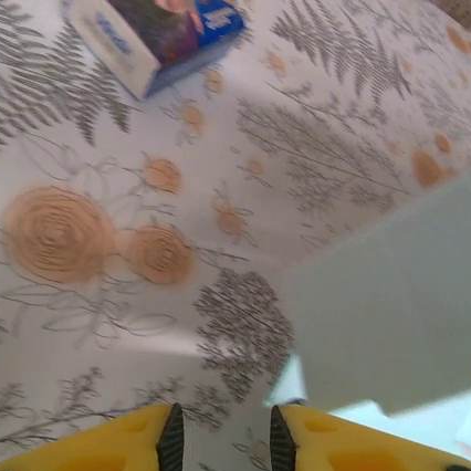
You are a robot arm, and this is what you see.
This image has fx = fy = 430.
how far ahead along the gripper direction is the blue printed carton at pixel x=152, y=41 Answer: 0.138 m ahead.
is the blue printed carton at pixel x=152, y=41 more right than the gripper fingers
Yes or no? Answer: No
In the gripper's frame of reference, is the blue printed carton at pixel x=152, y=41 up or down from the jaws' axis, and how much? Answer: The gripper should go 0.078 m up.
